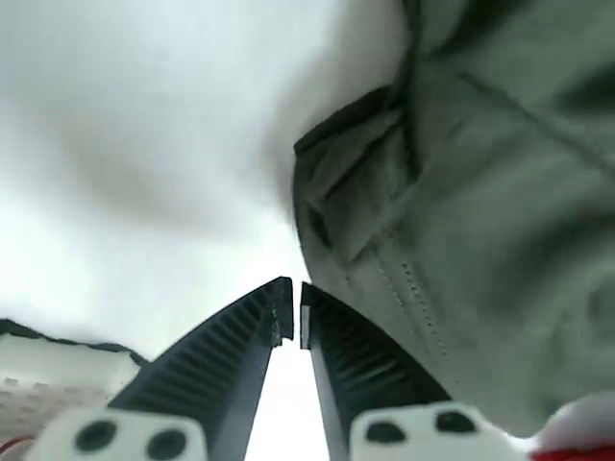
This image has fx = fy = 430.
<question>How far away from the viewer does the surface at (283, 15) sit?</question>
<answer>10.7cm</answer>
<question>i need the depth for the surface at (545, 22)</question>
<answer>10.5cm</answer>
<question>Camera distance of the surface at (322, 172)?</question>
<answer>12.5cm</answer>
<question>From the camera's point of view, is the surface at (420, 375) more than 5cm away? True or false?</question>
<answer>true</answer>
